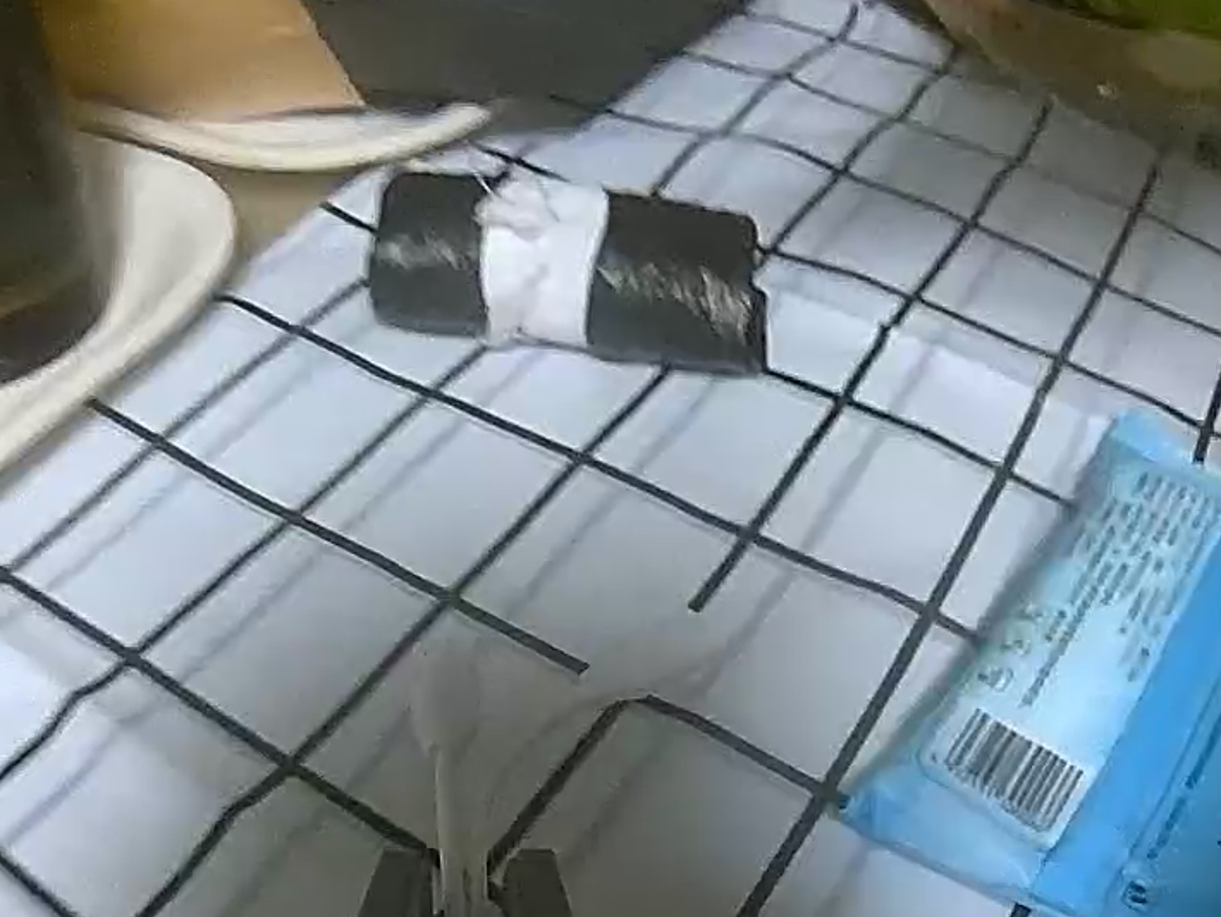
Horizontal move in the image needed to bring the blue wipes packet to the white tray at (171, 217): left.
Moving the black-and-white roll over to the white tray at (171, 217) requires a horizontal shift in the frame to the left.
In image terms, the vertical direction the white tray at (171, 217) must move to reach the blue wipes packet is down.
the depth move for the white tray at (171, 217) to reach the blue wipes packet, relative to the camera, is closer
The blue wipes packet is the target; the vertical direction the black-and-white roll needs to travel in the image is down.
